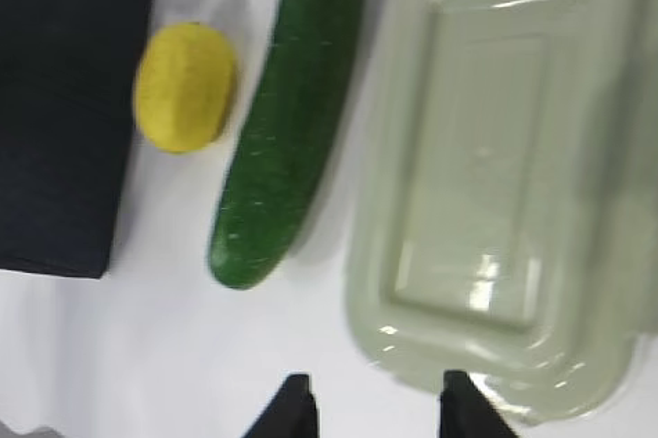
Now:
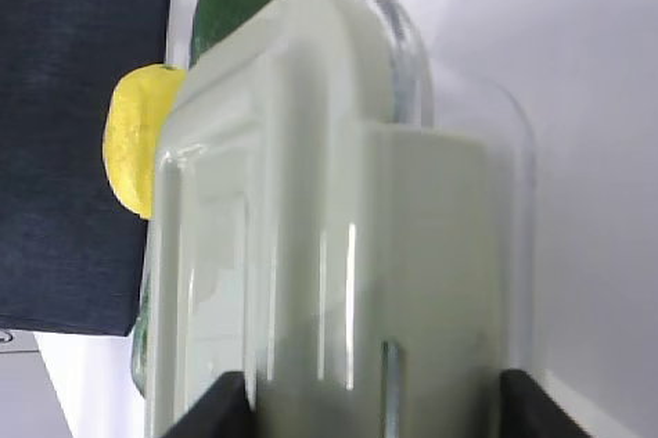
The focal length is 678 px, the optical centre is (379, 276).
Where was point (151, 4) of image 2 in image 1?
out of view
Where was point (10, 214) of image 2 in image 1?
[15, 153]
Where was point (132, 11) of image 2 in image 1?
out of view
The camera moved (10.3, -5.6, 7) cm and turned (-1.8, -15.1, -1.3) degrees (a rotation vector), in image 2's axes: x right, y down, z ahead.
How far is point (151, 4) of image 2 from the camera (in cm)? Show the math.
In image 1: out of view, so can't triangulate
Depth ≈ 41.1 cm
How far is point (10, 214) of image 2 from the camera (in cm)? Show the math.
In image 1: (15, 153)
Lens distortion: small
Without the rotation = (15, 153) rotated by (1.8, 15.1, 1.3) degrees = (222, 138)
Shift in x = 222 - 10 = 212 px
Pixels from centre = 222 - 379 = -157 px
Depth = (focal length * move right - pixels from centre * move ahead) / shift = (678 * 10.3 - (-157) * 7) / 212 = (6983.4 - (-1099)) / 212 = 8082.4 / 212 = 38.1 cm
